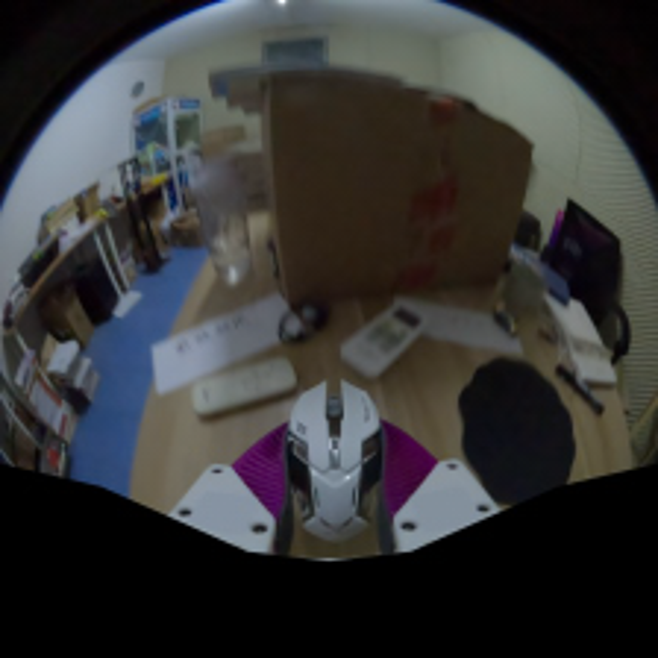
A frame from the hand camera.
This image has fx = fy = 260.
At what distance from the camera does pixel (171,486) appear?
182 mm.
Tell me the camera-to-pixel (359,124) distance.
207 mm.
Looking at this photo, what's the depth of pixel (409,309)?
343 mm.
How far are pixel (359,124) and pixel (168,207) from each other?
2956 mm.
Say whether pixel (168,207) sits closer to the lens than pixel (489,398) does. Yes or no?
No.
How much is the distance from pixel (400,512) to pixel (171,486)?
228 mm.
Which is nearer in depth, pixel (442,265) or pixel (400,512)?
Pixel (400,512).
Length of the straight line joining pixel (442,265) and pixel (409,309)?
101 mm.
